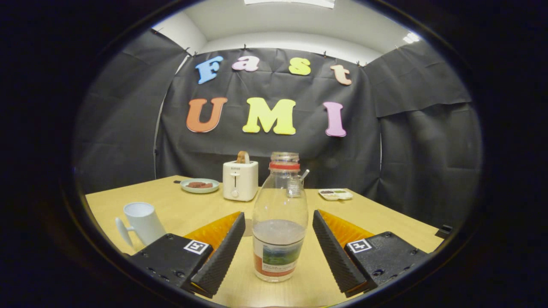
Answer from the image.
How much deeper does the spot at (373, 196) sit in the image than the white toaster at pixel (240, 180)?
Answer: about 0.40m
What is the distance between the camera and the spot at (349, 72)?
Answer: about 0.93m
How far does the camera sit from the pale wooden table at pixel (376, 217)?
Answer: about 0.34m
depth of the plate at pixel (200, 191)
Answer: about 0.52m
